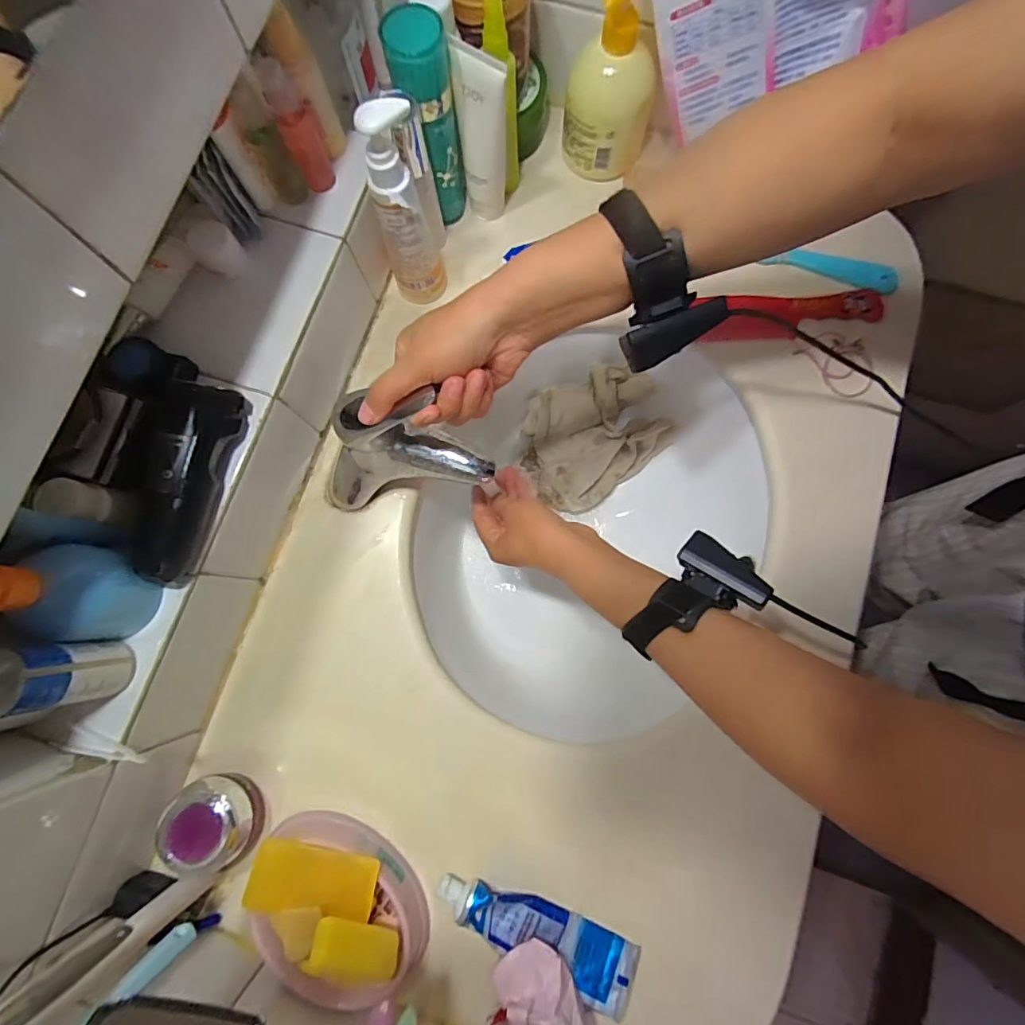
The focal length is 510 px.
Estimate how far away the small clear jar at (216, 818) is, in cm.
41.7
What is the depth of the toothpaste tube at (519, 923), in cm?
41.3
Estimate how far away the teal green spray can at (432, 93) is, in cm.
46.5
